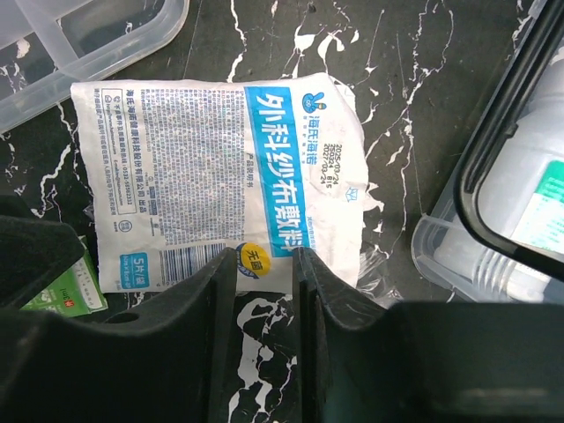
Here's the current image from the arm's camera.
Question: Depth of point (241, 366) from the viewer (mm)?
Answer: Maybe 182 mm.

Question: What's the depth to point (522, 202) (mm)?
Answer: Maybe 135 mm.

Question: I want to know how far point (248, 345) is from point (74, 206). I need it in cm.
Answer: roughly 10.9 cm

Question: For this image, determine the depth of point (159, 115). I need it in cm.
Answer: Estimated at 12.6 cm.

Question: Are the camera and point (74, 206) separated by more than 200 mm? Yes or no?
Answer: No.

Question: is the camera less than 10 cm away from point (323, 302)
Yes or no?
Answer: Yes.

